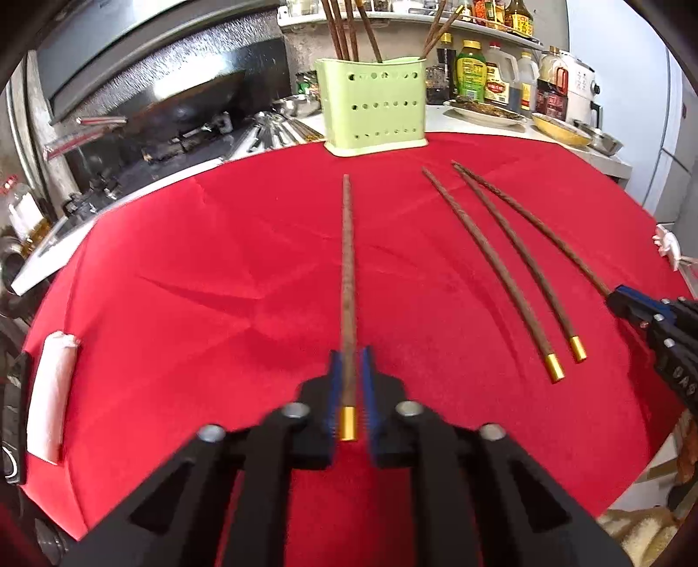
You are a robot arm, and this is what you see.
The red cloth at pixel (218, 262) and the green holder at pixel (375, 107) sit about 26.9 centimetres from each other.
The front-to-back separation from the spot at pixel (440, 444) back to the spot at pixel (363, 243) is 13.5 centimetres.
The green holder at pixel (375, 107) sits 28.4 centimetres from the camera.
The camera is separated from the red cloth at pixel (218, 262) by 20.1 centimetres.
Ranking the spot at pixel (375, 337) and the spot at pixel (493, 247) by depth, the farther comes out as the spot at pixel (493, 247).
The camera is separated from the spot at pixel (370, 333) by 14.6 centimetres.
